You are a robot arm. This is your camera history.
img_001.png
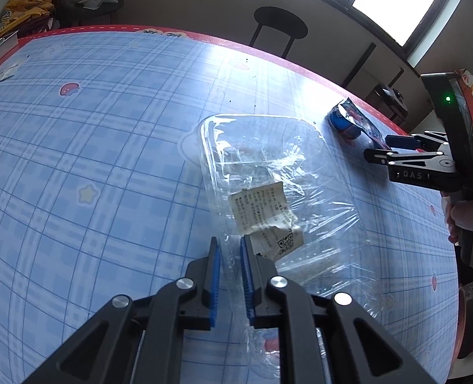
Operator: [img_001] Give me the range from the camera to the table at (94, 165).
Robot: 12.8 cm
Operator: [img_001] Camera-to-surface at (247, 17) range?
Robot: 76.9 cm
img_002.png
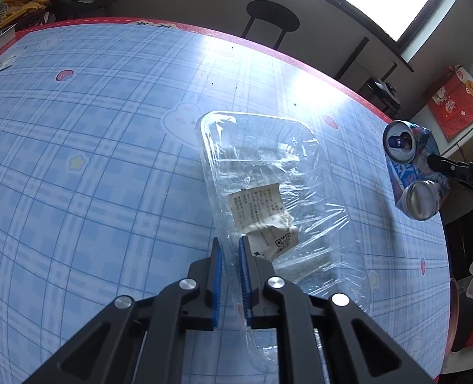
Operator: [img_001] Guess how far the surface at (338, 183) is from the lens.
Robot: 19.4 cm
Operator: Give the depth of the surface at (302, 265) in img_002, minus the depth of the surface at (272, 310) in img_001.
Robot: 7.7 cm
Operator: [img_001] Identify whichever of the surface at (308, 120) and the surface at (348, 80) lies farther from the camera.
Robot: the surface at (348, 80)
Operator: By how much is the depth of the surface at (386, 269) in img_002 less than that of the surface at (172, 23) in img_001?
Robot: 57.8 cm
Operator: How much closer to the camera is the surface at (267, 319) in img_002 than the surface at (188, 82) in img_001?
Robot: 14.0 cm
